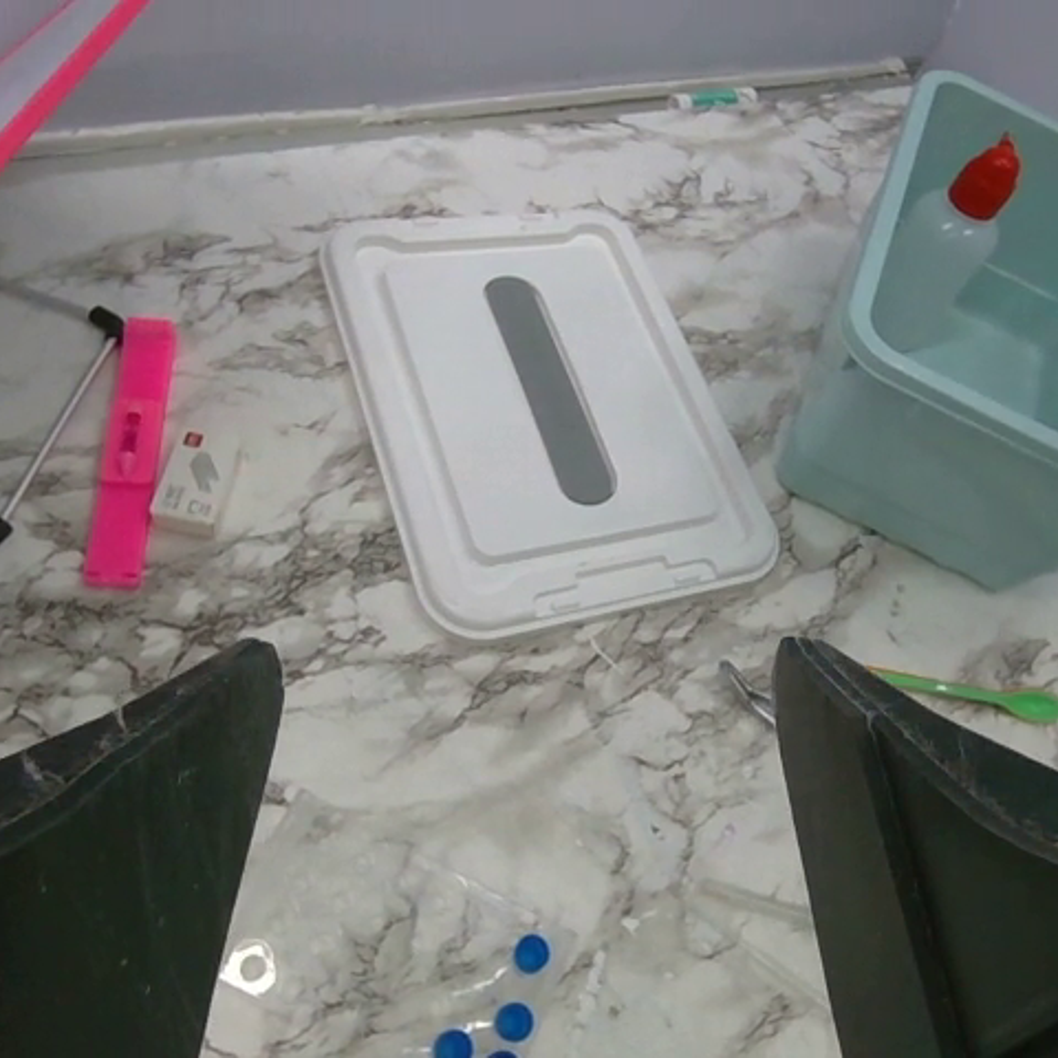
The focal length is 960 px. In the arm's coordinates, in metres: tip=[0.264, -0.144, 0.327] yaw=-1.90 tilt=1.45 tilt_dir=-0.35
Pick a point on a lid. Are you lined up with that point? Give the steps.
Lid: at (571, 494)
Spot straight below the gripper: (375, 974)
Error right in the picture ≈ 0.080 m
Error up in the picture ≈ 0.246 m
Picture right, in the arm's axes = (cos(yaw), sin(yaw)) = (cos(-1.90), sin(-1.90)) = (-0.323, -0.946)
Picture up, in the arm's axes = (-sin(yaw), cos(yaw)) = (0.946, -0.323)
Move = error right × picture right + error up × picture up = 0.080 × (-0.323, -0.946) + 0.246 × (0.946, -0.323) = (0.207, -0.155) m
Target = tip + move = (0.264, -0.144) + (0.207, -0.155) = (0.471, -0.299) m
Distance to move = √(0.207² + (-0.155)²) = 0.259 m
Lined up (within 0.02 m)? 0.259 ≥ 0.02, so no
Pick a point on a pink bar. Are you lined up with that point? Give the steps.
Pink bar: at (150, 342)
Spot straight below the gripper: (375, 974)
Error right in the picture ≈ -0.156 m
Error up in the picture ≈ 0.305 m
Picture right, in the arm's axes = (cos(yaw), sin(yaw)) = (cos(-1.90), sin(-1.90)) = (-0.323, -0.946)
Picture up, in the arm's axes = (-sin(yaw), cos(yaw)) = (0.946, -0.323)
Move = error right × picture right + error up × picture up = -0.156 × (-0.323, -0.946) + 0.305 × (0.946, -0.323) = (0.339, 0.049) m
Target = tip + move = (0.264, -0.144) + (0.339, 0.049) = (0.603, -0.095) m
Distance to move = √(0.339² + 0.049²) = 0.343 m
Lined up (within 0.02 m)? 0.343 ≥ 0.02, so no
